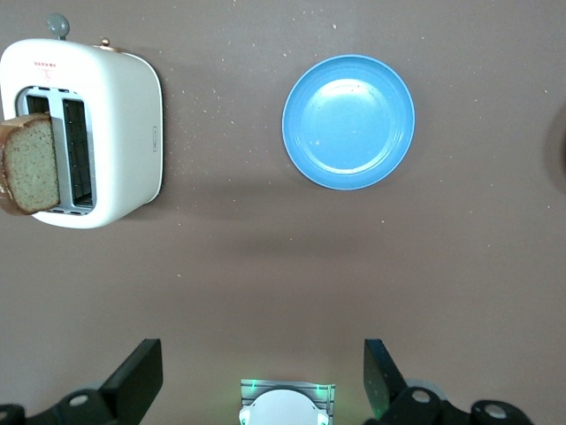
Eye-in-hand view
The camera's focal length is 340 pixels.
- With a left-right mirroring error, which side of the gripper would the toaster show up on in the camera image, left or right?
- Right
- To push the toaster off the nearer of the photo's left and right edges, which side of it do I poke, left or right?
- Right
